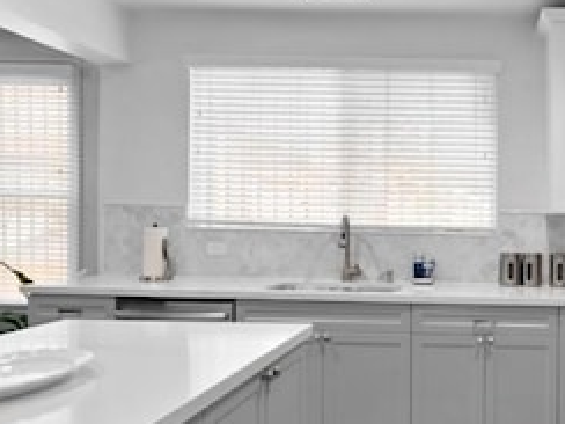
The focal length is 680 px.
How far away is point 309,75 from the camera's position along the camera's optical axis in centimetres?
441

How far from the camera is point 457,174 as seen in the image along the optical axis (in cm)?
417

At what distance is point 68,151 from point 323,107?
1719 mm

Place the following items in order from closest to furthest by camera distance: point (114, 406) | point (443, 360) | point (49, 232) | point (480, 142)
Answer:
point (114, 406) < point (443, 360) < point (480, 142) < point (49, 232)

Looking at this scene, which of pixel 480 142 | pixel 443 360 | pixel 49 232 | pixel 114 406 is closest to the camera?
pixel 114 406

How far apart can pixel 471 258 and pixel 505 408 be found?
3.44 feet

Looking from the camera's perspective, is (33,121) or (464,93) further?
(33,121)

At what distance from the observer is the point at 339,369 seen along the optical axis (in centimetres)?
364

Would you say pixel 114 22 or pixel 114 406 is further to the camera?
pixel 114 22

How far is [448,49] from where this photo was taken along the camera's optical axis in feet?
13.7

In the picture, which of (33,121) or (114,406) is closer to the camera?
(114,406)

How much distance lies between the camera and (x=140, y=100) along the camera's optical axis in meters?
4.71

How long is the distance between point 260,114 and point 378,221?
1.02m

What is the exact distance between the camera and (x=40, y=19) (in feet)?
12.3

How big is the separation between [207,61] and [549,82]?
2.15 meters

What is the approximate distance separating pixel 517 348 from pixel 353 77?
1.99 m

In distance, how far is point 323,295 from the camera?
3645mm

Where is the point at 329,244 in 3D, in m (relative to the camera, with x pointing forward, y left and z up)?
(4.37, -0.32, -0.21)

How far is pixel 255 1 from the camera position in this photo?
421cm

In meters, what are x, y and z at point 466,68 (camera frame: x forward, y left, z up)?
(4.13, -1.16, 0.90)

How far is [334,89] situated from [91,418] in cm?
323

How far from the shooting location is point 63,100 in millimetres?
4915

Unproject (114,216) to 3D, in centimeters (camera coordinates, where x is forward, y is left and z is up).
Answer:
(477, 103, -3)
